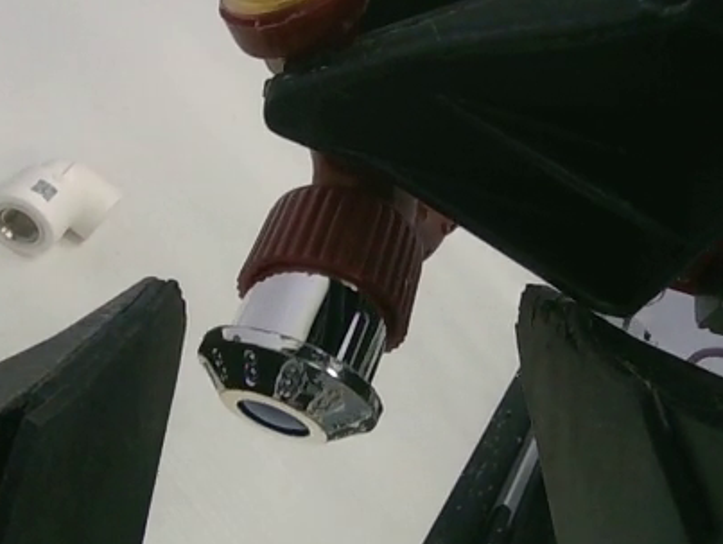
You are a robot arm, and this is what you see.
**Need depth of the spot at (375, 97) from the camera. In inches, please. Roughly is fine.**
5

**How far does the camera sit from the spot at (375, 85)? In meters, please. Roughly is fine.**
0.12

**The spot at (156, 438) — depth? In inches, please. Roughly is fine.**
5

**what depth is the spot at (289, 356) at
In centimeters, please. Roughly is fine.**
13

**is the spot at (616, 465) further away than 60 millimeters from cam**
Yes

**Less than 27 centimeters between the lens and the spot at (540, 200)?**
Yes

